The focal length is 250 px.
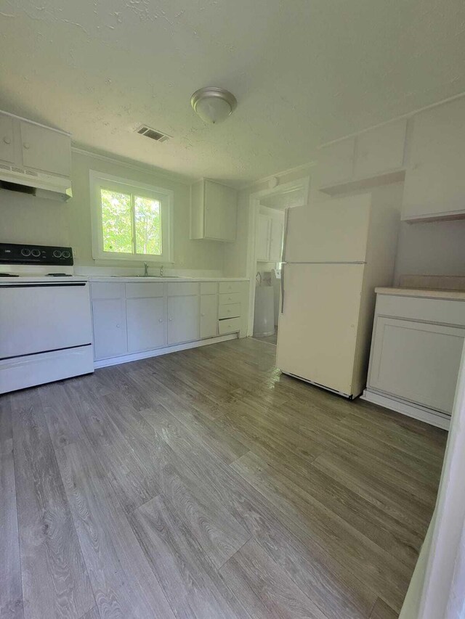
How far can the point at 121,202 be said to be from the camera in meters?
3.34

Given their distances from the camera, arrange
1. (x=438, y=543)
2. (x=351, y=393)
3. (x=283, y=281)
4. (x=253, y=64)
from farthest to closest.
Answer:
(x=283, y=281), (x=351, y=393), (x=253, y=64), (x=438, y=543)

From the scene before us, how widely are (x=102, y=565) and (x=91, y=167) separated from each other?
3.58 m

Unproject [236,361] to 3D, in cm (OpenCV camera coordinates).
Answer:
(5, 63, 305)

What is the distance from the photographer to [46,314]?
7.34ft

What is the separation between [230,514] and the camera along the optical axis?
1.13m

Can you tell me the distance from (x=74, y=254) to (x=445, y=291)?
3621 millimetres

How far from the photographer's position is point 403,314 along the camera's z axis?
1.93 meters

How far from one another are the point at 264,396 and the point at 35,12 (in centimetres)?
284

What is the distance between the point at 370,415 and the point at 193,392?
1451 millimetres

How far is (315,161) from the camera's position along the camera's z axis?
116 inches

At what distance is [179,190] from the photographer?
3.83 m

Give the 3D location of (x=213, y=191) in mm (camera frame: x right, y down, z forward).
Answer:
(-281, -1788, 3816)

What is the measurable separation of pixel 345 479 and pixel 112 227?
352 cm

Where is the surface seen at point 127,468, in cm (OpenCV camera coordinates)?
(-57, 87, 137)

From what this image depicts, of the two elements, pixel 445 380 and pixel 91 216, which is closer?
pixel 445 380

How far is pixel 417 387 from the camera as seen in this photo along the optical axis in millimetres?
1895

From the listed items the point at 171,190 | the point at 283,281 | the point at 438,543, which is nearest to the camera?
the point at 438,543

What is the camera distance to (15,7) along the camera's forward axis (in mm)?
1317

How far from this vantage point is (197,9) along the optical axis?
131 cm

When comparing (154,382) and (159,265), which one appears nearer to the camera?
(154,382)

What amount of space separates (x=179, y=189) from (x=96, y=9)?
2516mm

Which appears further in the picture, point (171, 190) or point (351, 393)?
point (171, 190)
